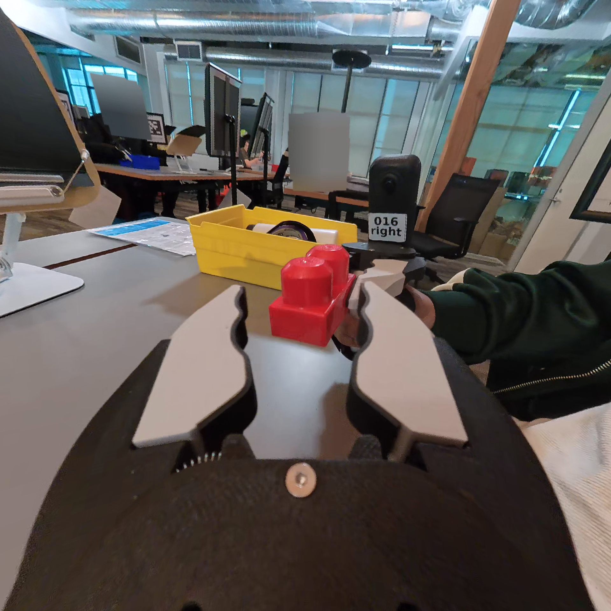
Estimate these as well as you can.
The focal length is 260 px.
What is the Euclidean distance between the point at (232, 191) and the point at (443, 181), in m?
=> 2.12
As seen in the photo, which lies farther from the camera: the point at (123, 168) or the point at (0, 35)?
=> point at (123, 168)
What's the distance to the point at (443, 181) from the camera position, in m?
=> 2.44
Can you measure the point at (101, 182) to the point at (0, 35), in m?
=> 2.58
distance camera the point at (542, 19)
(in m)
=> 2.58
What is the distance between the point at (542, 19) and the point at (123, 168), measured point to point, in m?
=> 4.28
